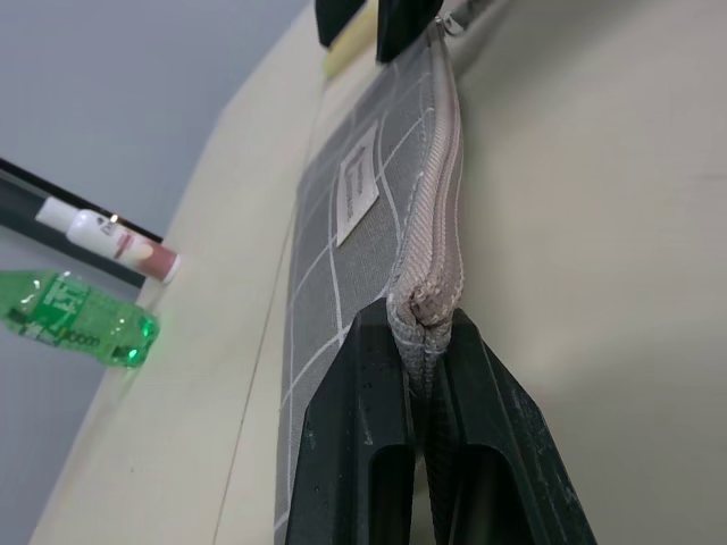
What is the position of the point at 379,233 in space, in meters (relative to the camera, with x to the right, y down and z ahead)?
(0.005, -0.014, 0.147)

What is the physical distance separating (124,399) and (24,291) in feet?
0.413

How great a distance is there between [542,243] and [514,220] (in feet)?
0.046

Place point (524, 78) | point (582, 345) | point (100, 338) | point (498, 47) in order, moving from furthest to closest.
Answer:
1. point (100, 338)
2. point (498, 47)
3. point (524, 78)
4. point (582, 345)

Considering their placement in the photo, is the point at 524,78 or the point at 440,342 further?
the point at 524,78

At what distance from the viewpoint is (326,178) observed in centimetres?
23.0

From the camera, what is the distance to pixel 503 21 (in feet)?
0.635

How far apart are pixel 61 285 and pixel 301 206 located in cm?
25.9

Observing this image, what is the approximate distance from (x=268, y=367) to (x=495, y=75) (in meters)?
0.169

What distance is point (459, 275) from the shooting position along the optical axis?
0.082 meters

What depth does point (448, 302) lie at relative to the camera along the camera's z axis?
0.074m

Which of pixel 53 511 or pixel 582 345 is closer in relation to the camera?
pixel 582 345

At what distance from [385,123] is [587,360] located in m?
0.126

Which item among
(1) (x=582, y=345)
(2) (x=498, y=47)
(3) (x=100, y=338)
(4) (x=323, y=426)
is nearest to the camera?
(4) (x=323, y=426)

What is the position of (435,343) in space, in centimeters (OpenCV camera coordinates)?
(1.1, 1.1, 7.1)

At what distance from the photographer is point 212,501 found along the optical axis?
0.672 feet

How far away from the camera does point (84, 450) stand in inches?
17.21

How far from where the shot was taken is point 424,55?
0.179m

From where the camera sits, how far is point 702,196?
0.095 m

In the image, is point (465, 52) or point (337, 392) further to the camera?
point (465, 52)

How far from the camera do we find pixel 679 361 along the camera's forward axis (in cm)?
8.4

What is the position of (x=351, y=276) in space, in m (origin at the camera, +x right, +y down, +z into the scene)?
(-0.004, 0.000, 0.151)

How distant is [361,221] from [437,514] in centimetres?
10.7
